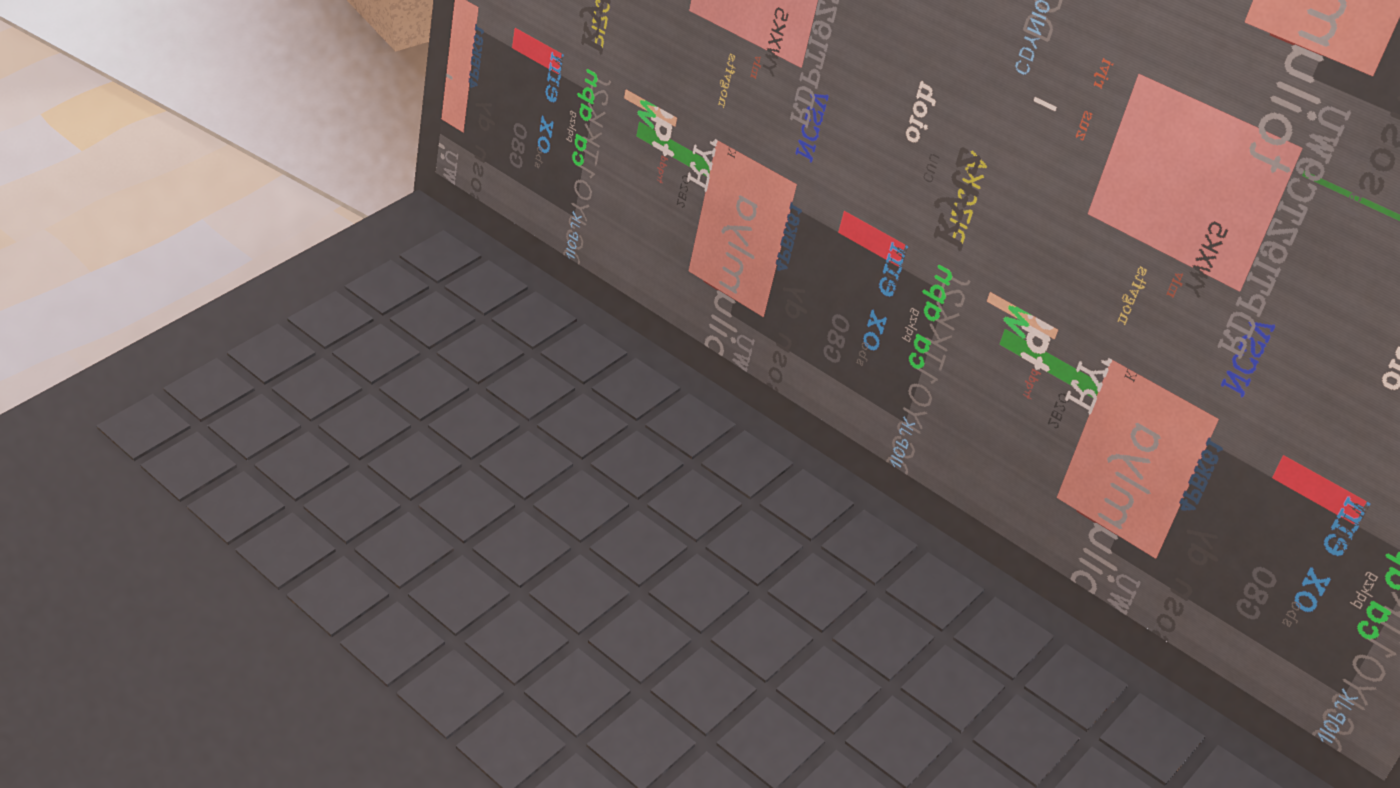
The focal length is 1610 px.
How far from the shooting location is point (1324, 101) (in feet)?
0.952

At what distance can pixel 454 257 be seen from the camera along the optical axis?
0.447 m

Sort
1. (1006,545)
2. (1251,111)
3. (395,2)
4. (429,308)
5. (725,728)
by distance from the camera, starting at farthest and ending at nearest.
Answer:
(395,2)
(429,308)
(1006,545)
(725,728)
(1251,111)

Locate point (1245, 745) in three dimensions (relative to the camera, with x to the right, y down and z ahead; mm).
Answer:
(115, 74, 340)

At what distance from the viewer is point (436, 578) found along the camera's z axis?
1.194 ft

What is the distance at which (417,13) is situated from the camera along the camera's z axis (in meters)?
0.543

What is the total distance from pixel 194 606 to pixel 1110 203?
215 mm

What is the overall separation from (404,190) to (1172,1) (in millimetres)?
259

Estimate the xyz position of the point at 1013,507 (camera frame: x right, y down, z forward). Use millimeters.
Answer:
(71, 26, 364)

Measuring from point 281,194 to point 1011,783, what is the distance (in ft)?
0.938

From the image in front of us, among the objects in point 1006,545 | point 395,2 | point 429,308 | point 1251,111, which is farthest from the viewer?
point 395,2

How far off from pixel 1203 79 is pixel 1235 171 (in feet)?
0.060

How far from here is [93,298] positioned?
1.484 ft

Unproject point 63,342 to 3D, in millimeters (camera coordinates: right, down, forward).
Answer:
(-173, -14, 439)

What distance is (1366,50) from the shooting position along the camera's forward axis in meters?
0.283

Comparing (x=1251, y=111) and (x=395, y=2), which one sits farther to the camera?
(x=395, y=2)

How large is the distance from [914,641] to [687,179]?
126mm

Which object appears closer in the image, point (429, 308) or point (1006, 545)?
point (1006, 545)

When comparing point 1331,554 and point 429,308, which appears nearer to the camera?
point 1331,554

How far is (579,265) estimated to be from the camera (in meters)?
0.436

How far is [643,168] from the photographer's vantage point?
1.338ft

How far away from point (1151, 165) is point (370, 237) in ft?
0.747

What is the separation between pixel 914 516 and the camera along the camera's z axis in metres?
0.384
